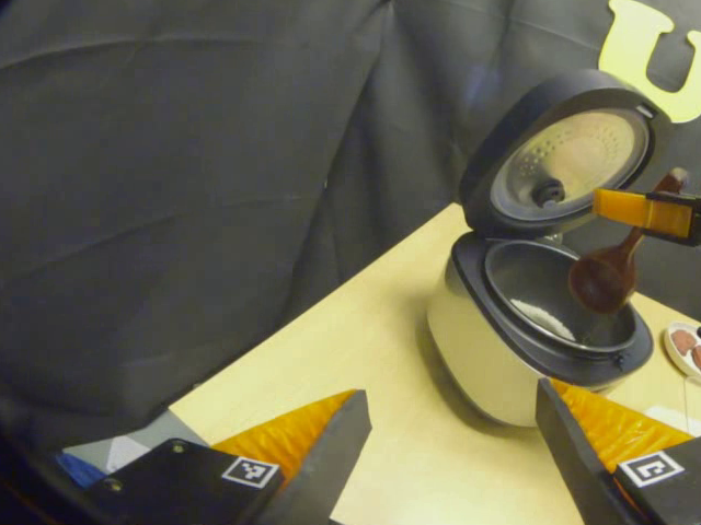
the point at column 648, row 211 range from camera = 204 millimetres
depth gap the point at column 256, row 124 vs the point at column 260, row 60 = 94 millimetres
viewer distance to the point at column 310, row 123 = 756 millimetres
camera depth of the point at column 329, row 229 = 1056 millimetres
range to the point at column 530, row 394 = 281 millimetres
estimated depth of the point at column 363, row 217 = 1026 millimetres
